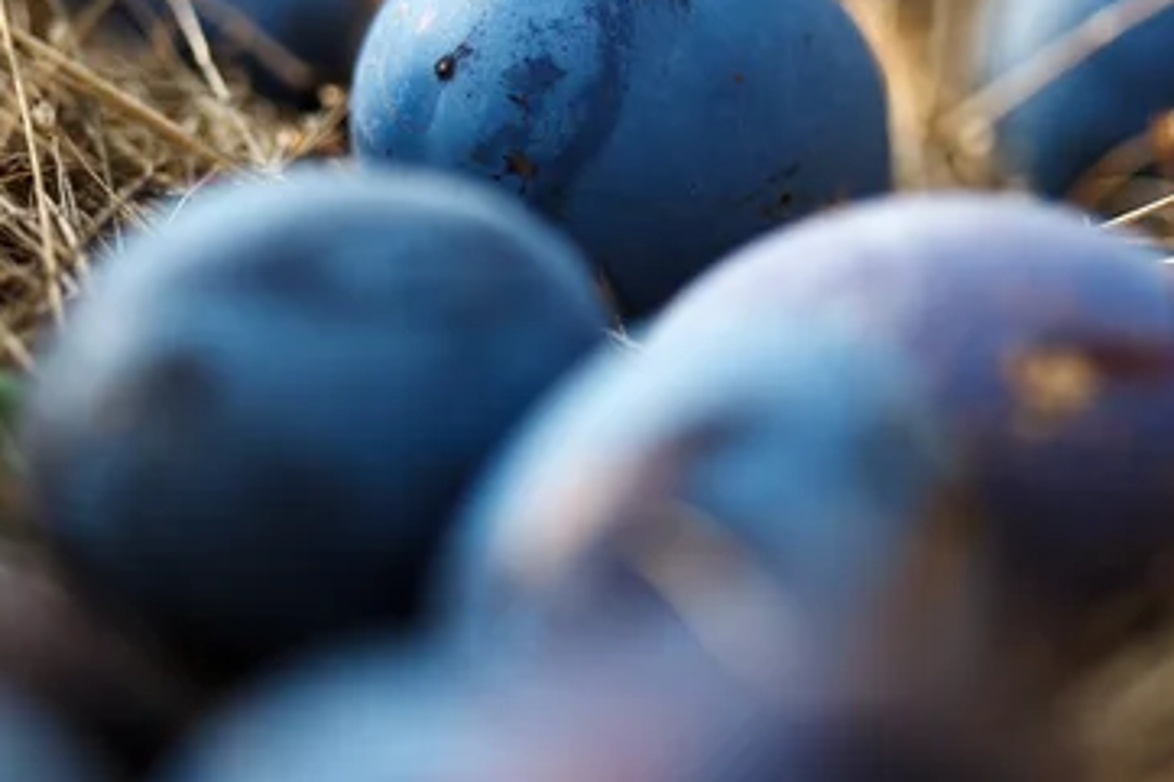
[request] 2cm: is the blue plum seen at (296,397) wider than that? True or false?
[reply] True.
